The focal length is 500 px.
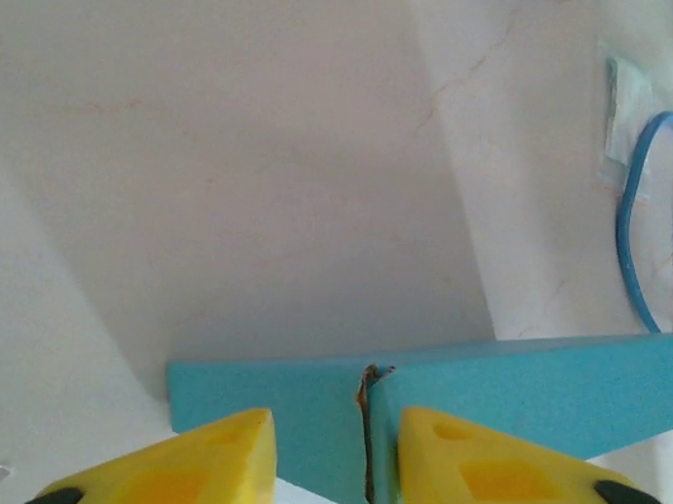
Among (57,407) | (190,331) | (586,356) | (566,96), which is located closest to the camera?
(586,356)

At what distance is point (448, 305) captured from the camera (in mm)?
292

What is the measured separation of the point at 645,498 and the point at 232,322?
176 millimetres

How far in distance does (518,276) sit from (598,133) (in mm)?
158

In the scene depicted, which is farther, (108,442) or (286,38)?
(286,38)

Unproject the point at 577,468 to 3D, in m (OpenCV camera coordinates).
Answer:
(0.033, 0.029, 0.068)

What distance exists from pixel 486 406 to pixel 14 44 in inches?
7.70

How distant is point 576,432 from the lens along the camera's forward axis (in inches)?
5.37

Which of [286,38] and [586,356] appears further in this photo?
[286,38]

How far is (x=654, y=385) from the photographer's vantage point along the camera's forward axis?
0.555ft

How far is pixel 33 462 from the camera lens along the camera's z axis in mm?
172

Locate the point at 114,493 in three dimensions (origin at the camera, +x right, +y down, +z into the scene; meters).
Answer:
(-0.028, 0.031, 0.063)

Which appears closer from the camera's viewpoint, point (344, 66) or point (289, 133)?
point (289, 133)

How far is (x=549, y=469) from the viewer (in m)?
0.07

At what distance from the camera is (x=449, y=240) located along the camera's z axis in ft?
0.97

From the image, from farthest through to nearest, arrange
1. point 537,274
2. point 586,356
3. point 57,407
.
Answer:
point 537,274 → point 57,407 → point 586,356

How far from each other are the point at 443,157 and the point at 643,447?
31.4cm

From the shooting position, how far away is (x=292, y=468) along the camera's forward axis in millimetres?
120

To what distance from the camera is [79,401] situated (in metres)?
0.18

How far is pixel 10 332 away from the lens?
0.17m

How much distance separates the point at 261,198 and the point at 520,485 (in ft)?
0.58

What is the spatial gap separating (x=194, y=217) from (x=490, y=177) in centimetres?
19.5

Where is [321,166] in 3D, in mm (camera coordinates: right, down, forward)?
(-7, -43, 247)
